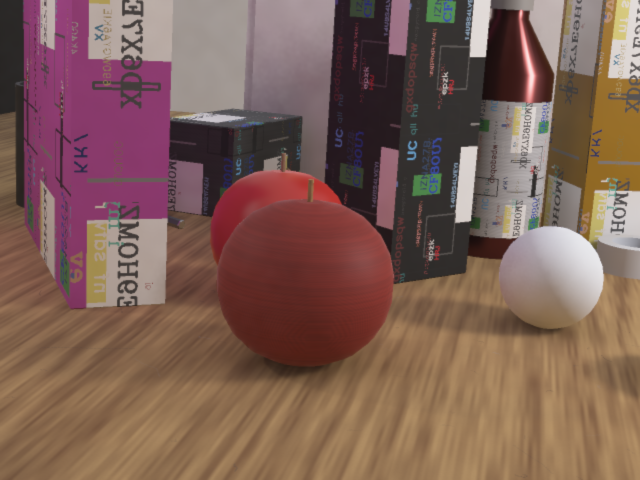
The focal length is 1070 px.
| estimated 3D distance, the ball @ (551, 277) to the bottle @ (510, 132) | 7.3 in |
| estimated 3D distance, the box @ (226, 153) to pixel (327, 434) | 16.0 in |
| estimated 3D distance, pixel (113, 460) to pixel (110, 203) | 7.8 in |
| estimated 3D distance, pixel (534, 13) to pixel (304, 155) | 8.8 in |
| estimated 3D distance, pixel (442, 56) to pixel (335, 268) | 8.7 in |
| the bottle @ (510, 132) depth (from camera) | 27.9 in |
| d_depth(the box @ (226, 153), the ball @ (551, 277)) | 9.7 in |
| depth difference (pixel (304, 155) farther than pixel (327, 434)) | 19.6 in |
